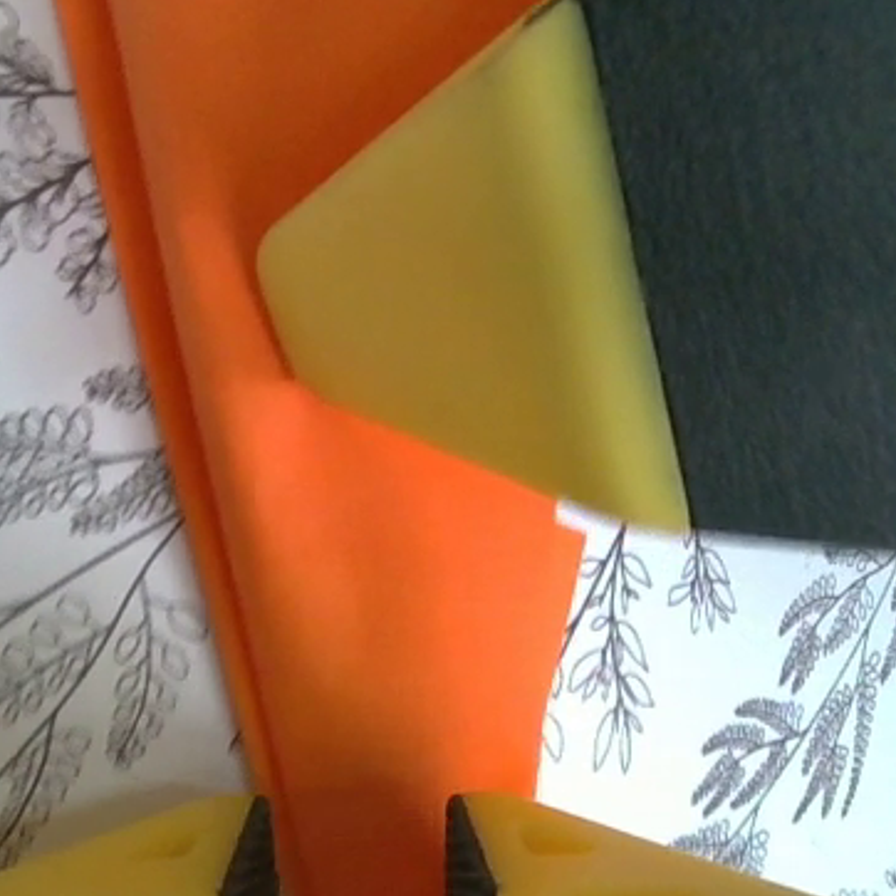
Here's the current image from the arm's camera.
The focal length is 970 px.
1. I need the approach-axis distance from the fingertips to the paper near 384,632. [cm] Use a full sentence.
The gripper's remaining advance to be level with the paper near 384,632 is 1.7 centimeters.
